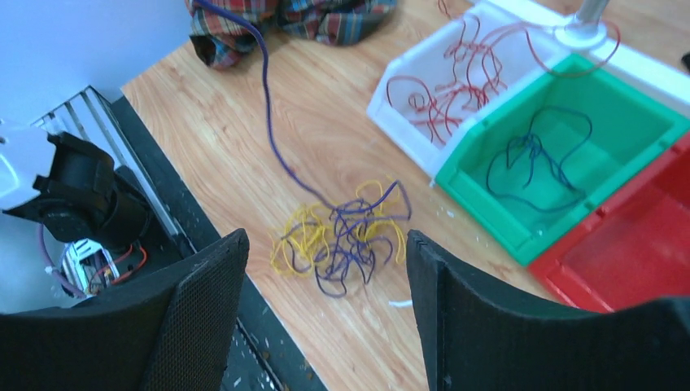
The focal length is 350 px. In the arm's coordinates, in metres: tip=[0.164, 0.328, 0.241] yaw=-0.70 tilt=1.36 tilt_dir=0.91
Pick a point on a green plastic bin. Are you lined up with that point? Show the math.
Green plastic bin: at (626, 130)
Spot straight below the gripper: (374, 320)
Error right in the picture ~ 0.257 m
Error up in the picture ~ 0.163 m
Picture right, in the arm's axes = (cos(yaw), sin(yaw)) = (cos(-0.70), sin(-0.70)) = (0.765, -0.644)
Picture up, in the arm's axes = (-sin(yaw), cos(yaw)) = (0.644, 0.765)
Move = error right * picture right + error up * picture up = 0.257 * (0.765, -0.644) + 0.163 * (0.644, 0.765) = (0.302, -0.041) m
Goal = tip + move = (0.164, 0.328) + (0.302, -0.041) = (0.466, 0.287) m
Distance to move = sqrt(0.302**2 + (-0.041)**2) = 0.305 m
Lined up (within 0.02 m)? 0.305 >= 0.02, so no
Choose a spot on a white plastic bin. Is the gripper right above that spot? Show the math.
White plastic bin: at (403, 138)
Spot straight below the gripper: (374, 320)
Error right in the picture ~ 0.043 m
Error up in the picture ~ 0.187 m
Picture right, in the arm's axes = (cos(yaw), sin(yaw)) = (cos(-0.70), sin(-0.70)) = (0.765, -0.644)
Picture up, in the arm's axes = (-sin(yaw), cos(yaw)) = (0.644, 0.765)
Move = error right * picture right + error up * picture up = 0.043 * (0.765, -0.644) + 0.187 * (0.644, 0.765) = (0.153, 0.115) m
Goal = tip + move = (0.164, 0.328) + (0.153, 0.115) = (0.317, 0.443) m
Distance to move = sqrt(0.153**2 + 0.115**2) = 0.191 m
Lined up (within 0.02 m)? 0.191 >= 0.02, so no
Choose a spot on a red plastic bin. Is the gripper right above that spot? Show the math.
Red plastic bin: at (651, 244)
Spot straight below the gripper: (374, 320)
Error right in the picture ~ 0.267 m
Error up in the picture ~ 0.062 m
Picture right, in the arm's axes = (cos(yaw), sin(yaw)) = (cos(-0.70), sin(-0.70)) = (0.765, -0.644)
Picture up, in the arm's axes = (-sin(yaw), cos(yaw)) = (0.644, 0.765)
Move = error right * picture right + error up * picture up = 0.267 * (0.765, -0.644) + 0.062 * (0.644, 0.765) = (0.244, -0.125) m
Goal = tip + move = (0.164, 0.328) + (0.244, -0.125) = (0.408, 0.203) m
Distance to move = sqrt(0.244**2 + (-0.125)**2) = 0.274 m
Lined up (within 0.02 m)? 0.274 >= 0.02, so no
